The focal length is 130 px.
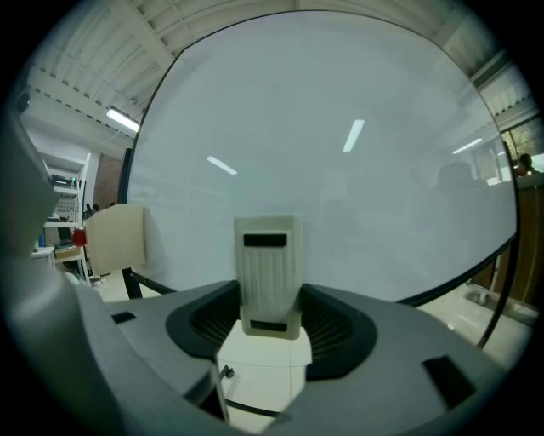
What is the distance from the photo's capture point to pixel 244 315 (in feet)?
0.30

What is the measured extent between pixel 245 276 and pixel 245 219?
1.76 inches

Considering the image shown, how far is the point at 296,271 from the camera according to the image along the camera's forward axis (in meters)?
0.09

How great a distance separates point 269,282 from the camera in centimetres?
8.9

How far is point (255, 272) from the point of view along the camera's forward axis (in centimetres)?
9.2

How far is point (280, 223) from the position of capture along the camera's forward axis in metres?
0.09

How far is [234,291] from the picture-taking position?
86 mm

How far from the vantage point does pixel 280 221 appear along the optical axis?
9.4cm

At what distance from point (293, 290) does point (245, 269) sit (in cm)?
4.0

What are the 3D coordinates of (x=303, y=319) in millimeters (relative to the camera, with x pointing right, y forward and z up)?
(26, 83, -82)

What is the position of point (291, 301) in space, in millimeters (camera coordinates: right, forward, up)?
(15, 85, -64)

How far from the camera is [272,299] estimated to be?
0.09m

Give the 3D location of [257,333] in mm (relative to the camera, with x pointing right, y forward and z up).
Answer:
(-11, 88, -103)

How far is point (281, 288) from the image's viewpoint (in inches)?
3.41
